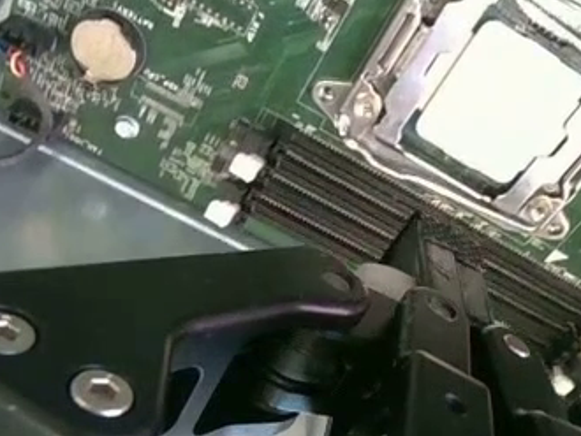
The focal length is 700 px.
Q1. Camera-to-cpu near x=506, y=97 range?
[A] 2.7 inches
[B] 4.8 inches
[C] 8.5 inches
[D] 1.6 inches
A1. C

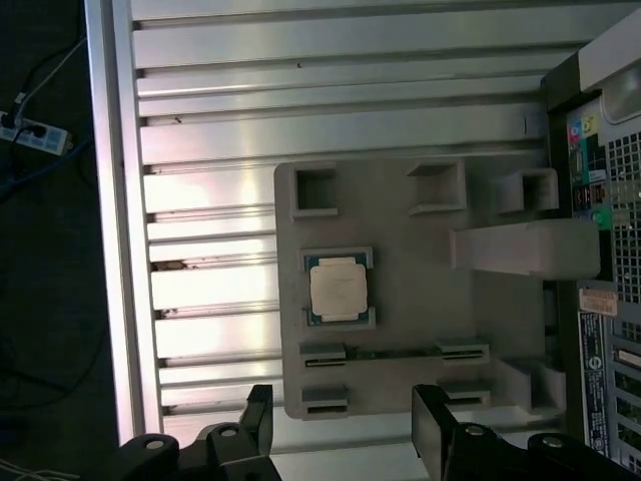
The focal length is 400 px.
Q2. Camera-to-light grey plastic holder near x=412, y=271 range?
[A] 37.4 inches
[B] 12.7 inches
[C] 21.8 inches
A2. B

